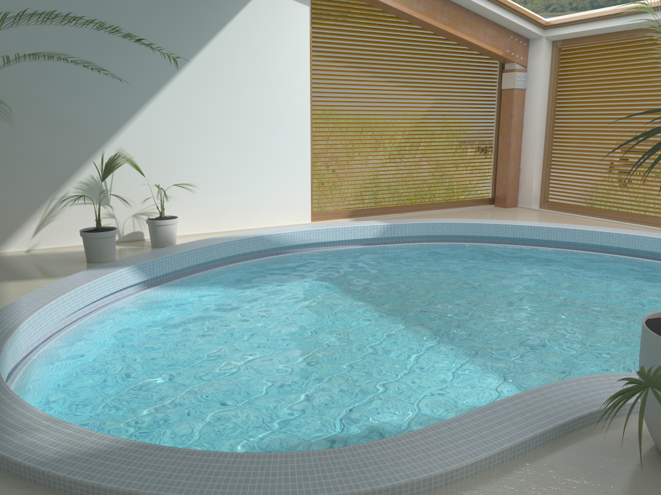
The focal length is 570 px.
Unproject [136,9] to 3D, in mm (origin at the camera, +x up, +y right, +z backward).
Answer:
(3038, -2478, -7312)

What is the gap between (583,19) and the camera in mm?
9216

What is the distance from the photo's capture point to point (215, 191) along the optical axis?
8.27 metres

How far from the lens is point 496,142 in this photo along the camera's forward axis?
36.4ft

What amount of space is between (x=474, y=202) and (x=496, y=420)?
847 centimetres

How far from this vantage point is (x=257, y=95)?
27.3 feet

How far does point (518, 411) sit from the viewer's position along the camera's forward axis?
10.1ft

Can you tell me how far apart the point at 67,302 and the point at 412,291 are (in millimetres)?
3526

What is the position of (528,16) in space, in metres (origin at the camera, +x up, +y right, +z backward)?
(3.88, 3.33, -9.61)

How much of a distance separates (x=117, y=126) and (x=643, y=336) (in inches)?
262

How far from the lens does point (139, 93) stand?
24.7 feet

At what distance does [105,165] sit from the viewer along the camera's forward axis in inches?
274

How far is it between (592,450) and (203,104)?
6.67 m

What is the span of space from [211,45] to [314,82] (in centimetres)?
195

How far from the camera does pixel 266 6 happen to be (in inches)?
321

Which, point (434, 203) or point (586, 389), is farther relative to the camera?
point (434, 203)

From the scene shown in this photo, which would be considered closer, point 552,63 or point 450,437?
point 450,437

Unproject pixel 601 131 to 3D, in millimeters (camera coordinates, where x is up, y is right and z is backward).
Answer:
(1986, 4652, -9812)

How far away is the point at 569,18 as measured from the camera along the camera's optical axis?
31.0ft

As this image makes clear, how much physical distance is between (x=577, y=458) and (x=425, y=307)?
3.11 metres

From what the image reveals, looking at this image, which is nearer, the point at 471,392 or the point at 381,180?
the point at 471,392

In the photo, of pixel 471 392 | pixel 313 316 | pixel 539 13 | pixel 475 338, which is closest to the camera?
pixel 471 392

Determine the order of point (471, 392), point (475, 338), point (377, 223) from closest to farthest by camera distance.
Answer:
1. point (471, 392)
2. point (475, 338)
3. point (377, 223)
